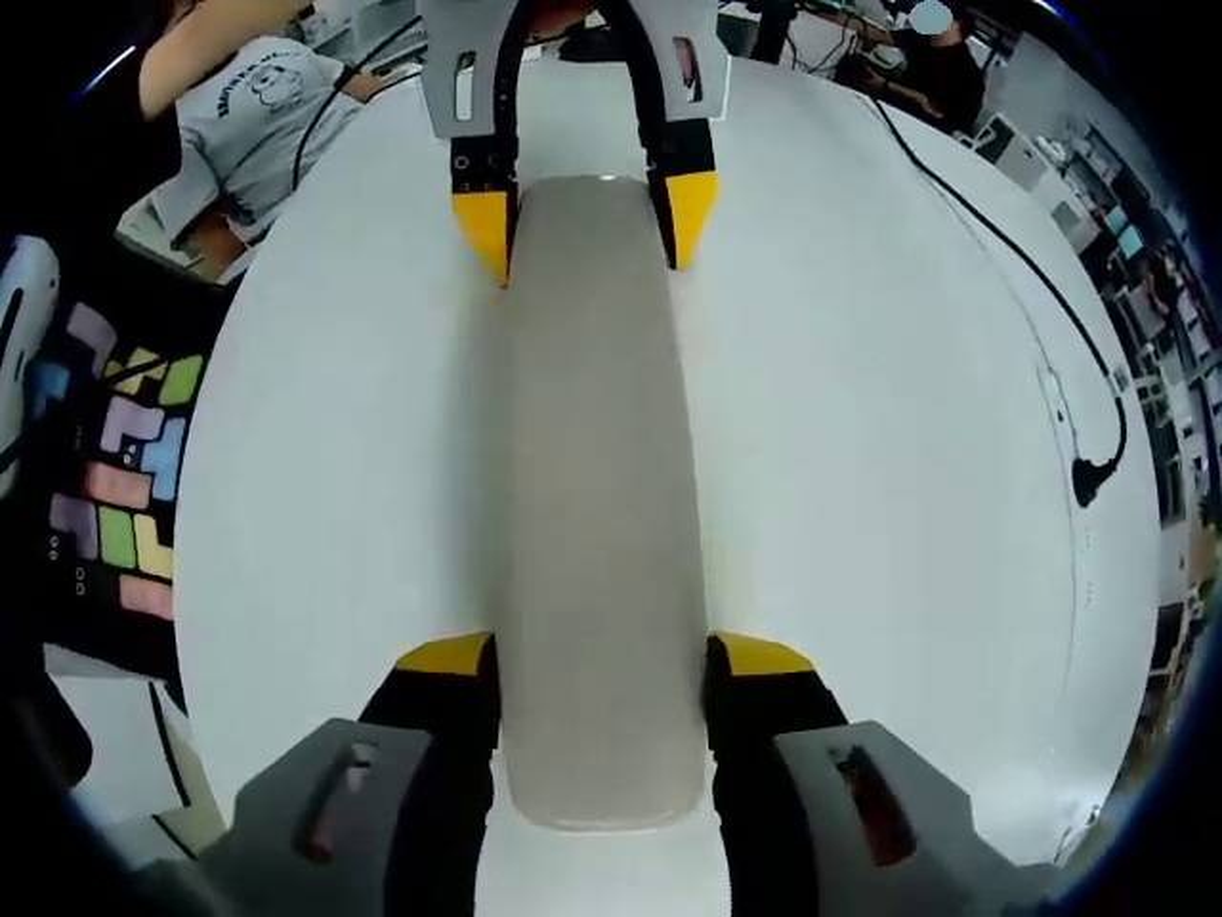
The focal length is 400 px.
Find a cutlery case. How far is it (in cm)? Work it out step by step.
Position in the image: (592, 495)
Opposite edges: (501, 503), (695, 503)
Apparent size = 695 − 501 = 194 px
Physical size ≈ 5.1 cm
Depth = focal length × physical size ÷ apparent size = 400 × 5.1 ÷ 194 = 10.5 cm
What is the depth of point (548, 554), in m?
0.10
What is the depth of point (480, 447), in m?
0.14
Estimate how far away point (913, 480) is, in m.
0.14
